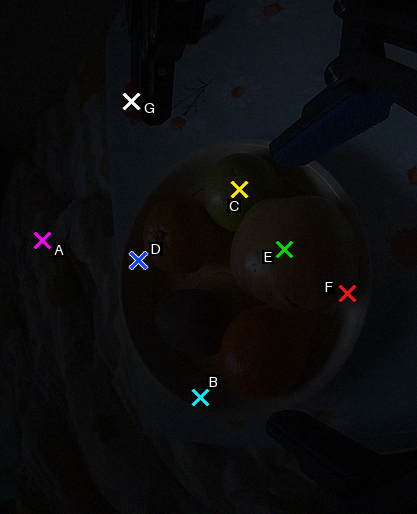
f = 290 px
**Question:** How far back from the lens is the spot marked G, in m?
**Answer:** 0.160

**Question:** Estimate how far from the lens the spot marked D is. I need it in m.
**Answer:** 0.254

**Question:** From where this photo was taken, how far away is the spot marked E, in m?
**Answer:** 0.128

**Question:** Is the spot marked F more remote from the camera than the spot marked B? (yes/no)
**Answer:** no

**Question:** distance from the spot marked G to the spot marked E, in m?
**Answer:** 0.129

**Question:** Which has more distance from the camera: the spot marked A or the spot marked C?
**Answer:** spot marked A

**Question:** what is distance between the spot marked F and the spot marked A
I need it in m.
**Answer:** 0.785

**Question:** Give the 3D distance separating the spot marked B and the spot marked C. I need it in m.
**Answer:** 0.148

